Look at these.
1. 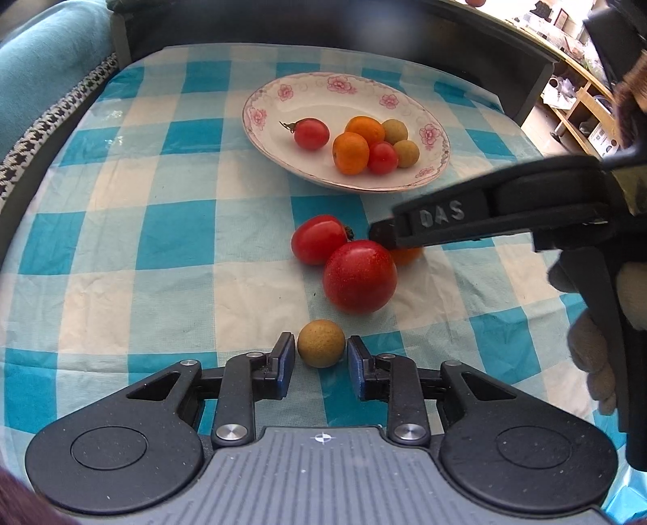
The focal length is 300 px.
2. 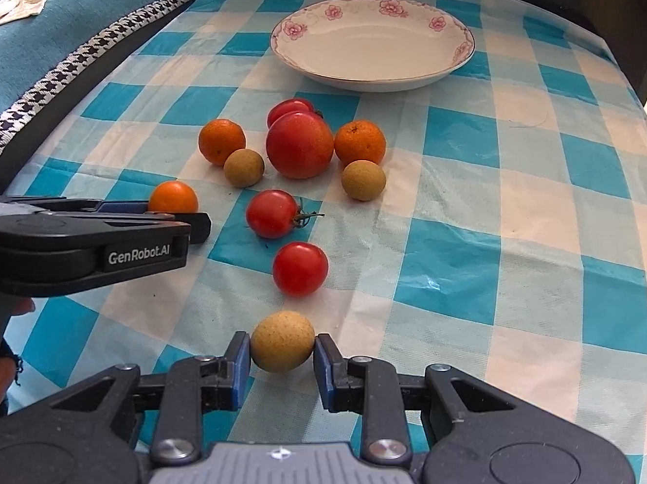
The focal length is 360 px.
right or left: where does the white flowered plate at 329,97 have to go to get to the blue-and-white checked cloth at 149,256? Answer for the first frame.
left
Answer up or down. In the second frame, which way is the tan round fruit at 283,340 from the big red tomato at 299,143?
down
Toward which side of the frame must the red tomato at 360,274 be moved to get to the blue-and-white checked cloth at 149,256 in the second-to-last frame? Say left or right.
left
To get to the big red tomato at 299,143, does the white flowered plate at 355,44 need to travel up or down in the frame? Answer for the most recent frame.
down
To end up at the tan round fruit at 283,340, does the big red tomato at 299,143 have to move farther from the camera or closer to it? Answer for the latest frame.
closer
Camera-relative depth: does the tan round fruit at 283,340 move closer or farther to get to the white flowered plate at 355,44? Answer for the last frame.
farther
